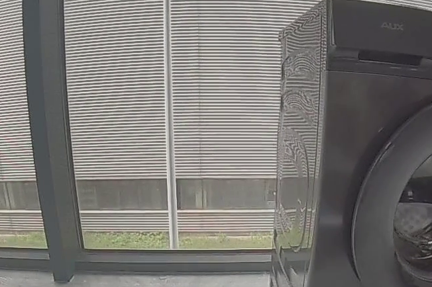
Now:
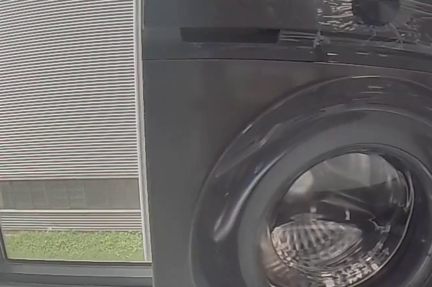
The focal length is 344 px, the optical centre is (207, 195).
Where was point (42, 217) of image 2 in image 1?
[125, 207]
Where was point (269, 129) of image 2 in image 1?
[417, 127]
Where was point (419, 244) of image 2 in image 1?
out of view
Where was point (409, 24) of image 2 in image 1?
out of view
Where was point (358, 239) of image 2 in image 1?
out of view
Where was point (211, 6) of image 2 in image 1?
[380, 35]
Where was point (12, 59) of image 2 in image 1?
[103, 57]
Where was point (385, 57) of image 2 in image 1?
out of view
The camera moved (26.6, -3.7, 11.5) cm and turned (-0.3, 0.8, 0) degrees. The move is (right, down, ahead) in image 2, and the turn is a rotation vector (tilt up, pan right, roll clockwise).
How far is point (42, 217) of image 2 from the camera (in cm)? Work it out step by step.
In image 1: (125, 207)
Lens distortion: too large to triangulate
Depth by eye ≈ 117.4 cm
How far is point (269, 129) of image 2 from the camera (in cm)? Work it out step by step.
In image 1: (417, 127)
Lens distortion: too large to triangulate
Depth by eye ≈ 39.7 cm
